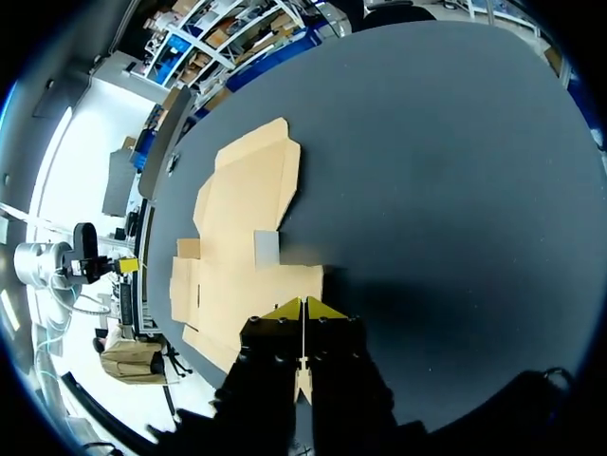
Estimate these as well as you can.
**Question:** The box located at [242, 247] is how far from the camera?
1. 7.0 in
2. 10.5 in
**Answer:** 2.

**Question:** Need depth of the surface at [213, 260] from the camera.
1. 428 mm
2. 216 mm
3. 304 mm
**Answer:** 3.

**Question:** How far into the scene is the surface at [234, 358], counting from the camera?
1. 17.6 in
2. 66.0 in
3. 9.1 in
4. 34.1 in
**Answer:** 3.

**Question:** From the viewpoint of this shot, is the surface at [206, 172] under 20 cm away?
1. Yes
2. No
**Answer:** 2.

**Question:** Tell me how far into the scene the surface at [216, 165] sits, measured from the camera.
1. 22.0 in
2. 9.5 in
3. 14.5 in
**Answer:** 3.

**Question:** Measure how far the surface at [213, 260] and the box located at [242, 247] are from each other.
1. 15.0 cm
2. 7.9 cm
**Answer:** 2.

